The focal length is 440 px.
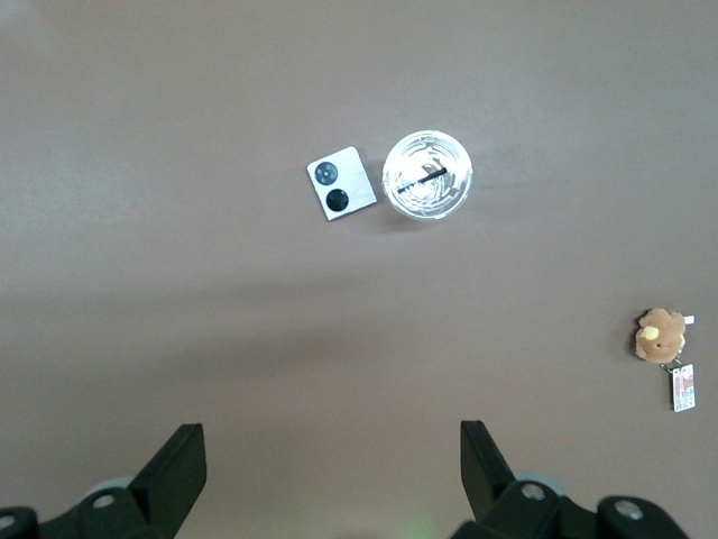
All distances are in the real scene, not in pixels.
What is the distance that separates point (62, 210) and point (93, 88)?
18.3 centimetres

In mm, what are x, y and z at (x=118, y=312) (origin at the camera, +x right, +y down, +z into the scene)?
(-373, 63, 660)

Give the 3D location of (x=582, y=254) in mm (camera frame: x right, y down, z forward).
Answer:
(320, -25, 626)

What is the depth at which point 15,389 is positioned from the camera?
0.684 meters

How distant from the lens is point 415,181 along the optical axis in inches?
19.43

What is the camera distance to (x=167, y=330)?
662 millimetres

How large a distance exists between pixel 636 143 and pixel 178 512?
0.692m

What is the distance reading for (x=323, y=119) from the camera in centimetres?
60.9

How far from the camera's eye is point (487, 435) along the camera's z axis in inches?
5.28

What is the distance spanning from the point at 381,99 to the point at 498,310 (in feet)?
1.138

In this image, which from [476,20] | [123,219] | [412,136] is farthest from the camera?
[123,219]

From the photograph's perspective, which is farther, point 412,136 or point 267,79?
point 267,79

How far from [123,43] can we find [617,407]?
2.945ft

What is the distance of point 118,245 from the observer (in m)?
0.643

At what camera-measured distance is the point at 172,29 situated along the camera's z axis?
59.5 centimetres

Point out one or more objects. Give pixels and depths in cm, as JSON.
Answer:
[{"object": "squarish lavender phone", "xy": [342, 185], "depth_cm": 61.7}]

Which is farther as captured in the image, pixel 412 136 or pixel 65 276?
pixel 65 276

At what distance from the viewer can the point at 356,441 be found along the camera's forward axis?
68.1 cm
